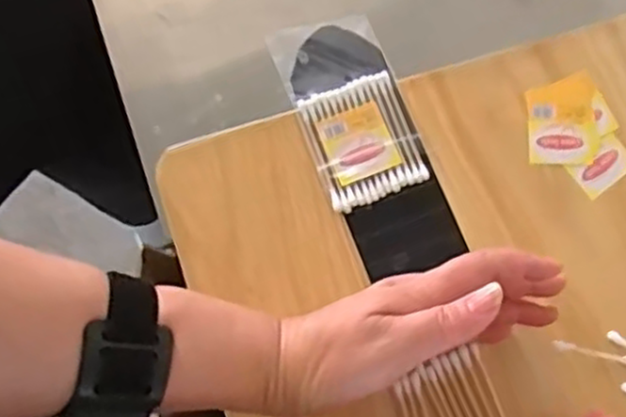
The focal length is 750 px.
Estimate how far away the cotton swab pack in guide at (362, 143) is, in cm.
44.8
